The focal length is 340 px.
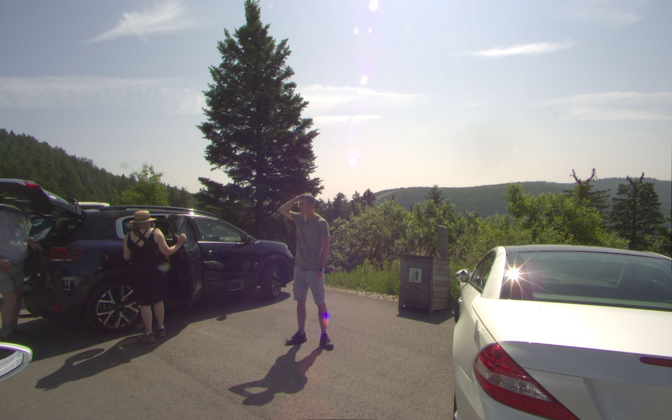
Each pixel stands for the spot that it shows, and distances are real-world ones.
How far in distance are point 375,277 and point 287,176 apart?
8.40 metres

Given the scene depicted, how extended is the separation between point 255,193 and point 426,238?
32.2 ft

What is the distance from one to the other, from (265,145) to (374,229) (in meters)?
9.30

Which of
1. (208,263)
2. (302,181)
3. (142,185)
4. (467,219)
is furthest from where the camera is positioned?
(467,219)

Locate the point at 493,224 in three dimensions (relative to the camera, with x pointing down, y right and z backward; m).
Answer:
(0.37, 7.58, -16.61)

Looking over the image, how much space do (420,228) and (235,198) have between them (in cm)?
1209

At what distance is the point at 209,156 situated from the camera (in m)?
16.0

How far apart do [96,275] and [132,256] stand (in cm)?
59

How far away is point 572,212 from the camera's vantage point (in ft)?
47.3

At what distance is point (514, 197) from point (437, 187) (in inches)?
469

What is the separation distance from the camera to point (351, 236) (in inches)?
946

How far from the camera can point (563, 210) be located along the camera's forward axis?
15.1 metres

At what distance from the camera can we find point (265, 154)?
1473cm

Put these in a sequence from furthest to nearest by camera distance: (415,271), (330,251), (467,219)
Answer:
(467,219)
(415,271)
(330,251)

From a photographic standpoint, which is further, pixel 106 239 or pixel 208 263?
pixel 208 263

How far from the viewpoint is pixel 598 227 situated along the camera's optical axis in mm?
14564

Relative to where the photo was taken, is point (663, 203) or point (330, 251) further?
point (663, 203)

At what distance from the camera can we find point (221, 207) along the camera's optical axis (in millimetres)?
15219

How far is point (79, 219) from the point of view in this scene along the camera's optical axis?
14.7 ft

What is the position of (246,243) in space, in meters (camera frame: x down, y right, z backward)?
(0.46, -1.60, -6.13)

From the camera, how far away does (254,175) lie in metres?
14.2

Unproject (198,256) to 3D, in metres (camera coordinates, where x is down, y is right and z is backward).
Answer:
(0.60, -2.16, -5.38)
